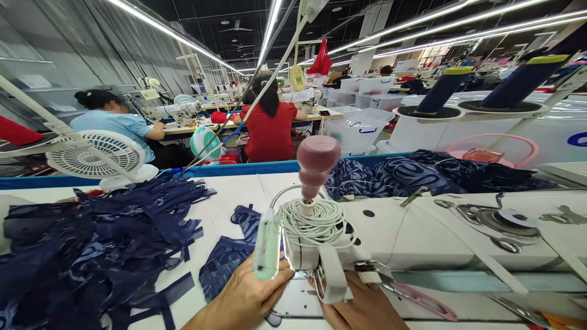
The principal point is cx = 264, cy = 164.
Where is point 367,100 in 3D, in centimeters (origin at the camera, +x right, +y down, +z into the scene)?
(203.1, -165.8, 283.8)

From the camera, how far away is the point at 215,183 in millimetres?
536

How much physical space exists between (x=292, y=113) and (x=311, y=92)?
1.612ft

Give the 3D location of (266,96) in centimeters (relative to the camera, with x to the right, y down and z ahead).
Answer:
(1.4, -53.5, 85.9)

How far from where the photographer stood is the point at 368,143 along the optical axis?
4.850ft

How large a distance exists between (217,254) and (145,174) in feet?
1.676

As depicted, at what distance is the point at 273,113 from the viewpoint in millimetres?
890

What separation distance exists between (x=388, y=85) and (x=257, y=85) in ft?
10.230

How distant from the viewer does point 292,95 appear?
4.048 feet

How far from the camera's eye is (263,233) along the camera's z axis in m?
0.173

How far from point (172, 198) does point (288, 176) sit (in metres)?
0.394

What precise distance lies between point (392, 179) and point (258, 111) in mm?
828

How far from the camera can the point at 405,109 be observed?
0.365 metres

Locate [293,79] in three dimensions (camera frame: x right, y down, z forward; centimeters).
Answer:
(6.0, -22.9, 29.4)

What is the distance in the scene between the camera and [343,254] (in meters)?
0.138

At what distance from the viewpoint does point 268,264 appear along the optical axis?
14.8 centimetres

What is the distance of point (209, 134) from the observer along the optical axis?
1.158 metres

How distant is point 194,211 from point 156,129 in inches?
40.21
